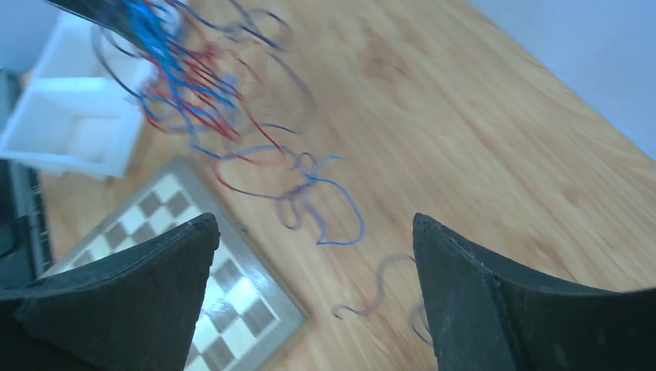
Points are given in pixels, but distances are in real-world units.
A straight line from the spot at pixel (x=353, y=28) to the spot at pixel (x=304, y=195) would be 267 mm long.
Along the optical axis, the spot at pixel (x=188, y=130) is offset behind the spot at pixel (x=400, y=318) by 150 mm.
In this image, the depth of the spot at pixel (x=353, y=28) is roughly 493 mm.
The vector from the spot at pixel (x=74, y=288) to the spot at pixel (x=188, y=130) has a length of 471 mm.
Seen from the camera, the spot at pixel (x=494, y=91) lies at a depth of 409 mm.
